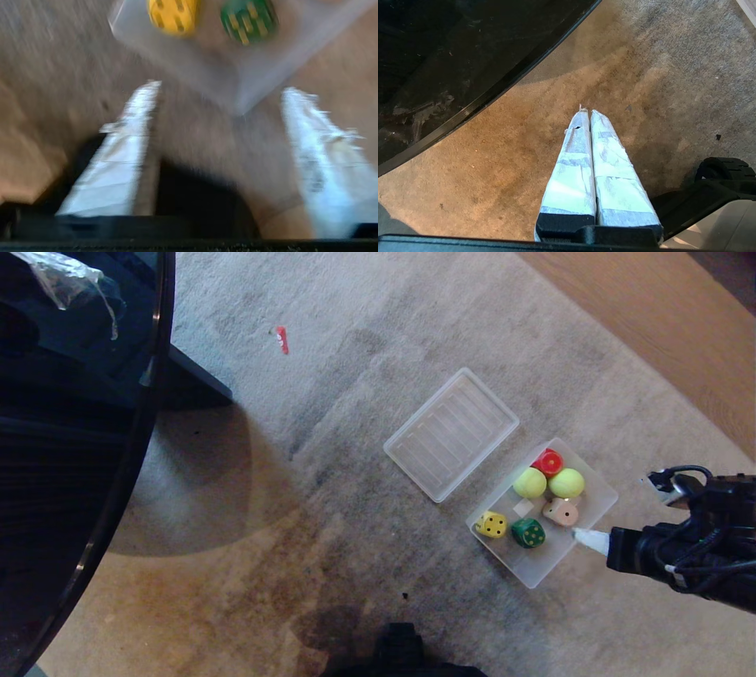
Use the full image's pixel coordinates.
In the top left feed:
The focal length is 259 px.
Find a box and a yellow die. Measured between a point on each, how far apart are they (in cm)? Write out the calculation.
Box: at (205, 60), depth ≈ 37.6 cm
Yellow die: at (174, 3), depth ≈ 28.1 cm
Offset in the image plane ≈ 5.6 cm
Depth offset = 37.6 − 28.1 = 9.5 cm
Distance = √(offset in the image plane² + depth offset²) = √(5.6² + 9.5²) = 11.0 cm
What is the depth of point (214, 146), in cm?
49.0
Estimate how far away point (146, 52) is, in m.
0.389
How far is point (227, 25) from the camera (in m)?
0.283
